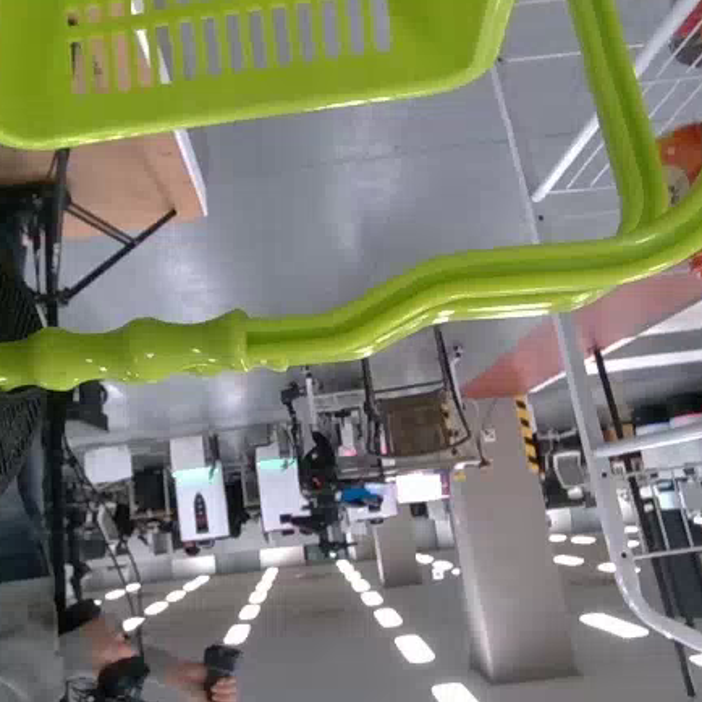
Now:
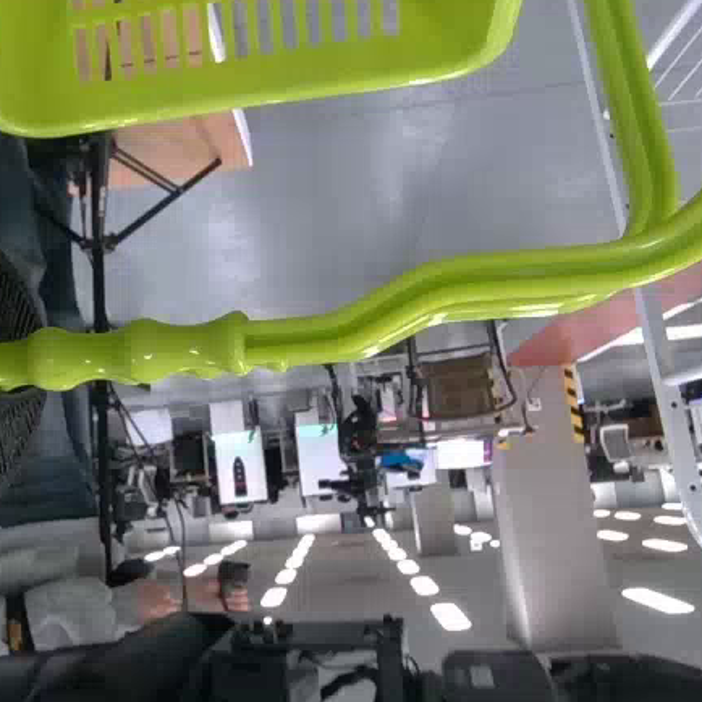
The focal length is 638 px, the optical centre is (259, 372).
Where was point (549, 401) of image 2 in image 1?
[503, 432]
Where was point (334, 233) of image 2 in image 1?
[289, 275]
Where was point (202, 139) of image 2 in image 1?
[158, 191]
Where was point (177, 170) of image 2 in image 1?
[131, 222]
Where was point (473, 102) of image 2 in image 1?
[419, 155]
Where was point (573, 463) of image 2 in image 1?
[529, 489]
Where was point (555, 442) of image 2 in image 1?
[510, 471]
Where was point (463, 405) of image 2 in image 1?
[420, 439]
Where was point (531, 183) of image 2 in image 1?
[478, 228]
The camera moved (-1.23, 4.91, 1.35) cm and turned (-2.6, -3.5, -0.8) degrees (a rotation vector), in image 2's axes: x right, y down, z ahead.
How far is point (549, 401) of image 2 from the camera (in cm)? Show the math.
Same point in image 1: (503, 432)
Lens distortion: small
With the camera's turn undone = (503, 432) rotated by (2.6, 3.5, 0.8) degrees = (547, 408)
Shift in y = 408 - 401 = 7 px, too small to triangulate
Estimated depth ≈ 532.4 cm
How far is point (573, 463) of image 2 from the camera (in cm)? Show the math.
Same point in image 1: (529, 489)
Lens distortion: small
With the camera's turn undone = (529, 489) rotated by (2.6, 3.5, 0.8) degrees = (572, 466)
Shift in y = 466 - 463 = 3 px, too small to triangulate
Estimated depth ≈ 528.8 cm
